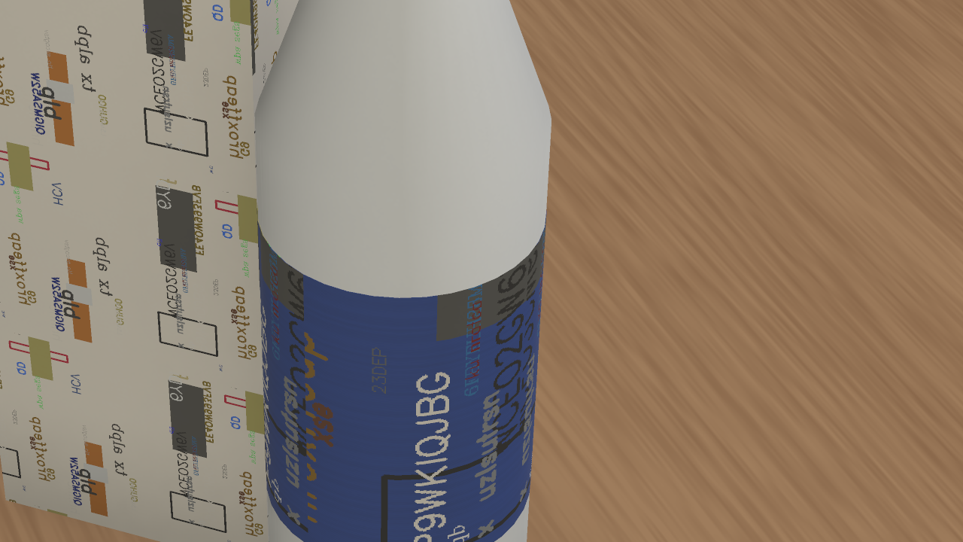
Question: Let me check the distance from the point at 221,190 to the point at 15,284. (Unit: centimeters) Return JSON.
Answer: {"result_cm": 6.6}

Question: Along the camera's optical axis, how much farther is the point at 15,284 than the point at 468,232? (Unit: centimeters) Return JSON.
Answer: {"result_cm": 7.6}

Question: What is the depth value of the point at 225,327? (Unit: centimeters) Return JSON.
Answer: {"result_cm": 52.0}

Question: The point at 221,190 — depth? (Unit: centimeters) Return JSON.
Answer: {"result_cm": 49.7}

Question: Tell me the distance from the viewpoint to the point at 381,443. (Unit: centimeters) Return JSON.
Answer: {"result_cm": 48.7}

